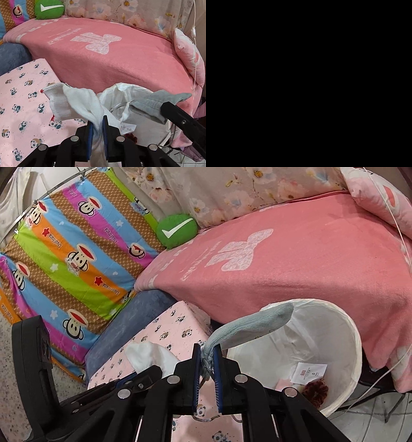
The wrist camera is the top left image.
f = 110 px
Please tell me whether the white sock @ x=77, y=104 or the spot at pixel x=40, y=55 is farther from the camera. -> spot at pixel x=40, y=55
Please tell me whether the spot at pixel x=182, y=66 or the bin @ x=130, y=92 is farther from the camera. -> spot at pixel x=182, y=66
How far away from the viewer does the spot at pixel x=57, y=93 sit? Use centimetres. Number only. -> 10.8
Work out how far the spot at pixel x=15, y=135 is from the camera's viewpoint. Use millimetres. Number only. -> 186
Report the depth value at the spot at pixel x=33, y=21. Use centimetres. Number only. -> 78.2
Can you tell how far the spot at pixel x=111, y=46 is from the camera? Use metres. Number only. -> 0.499
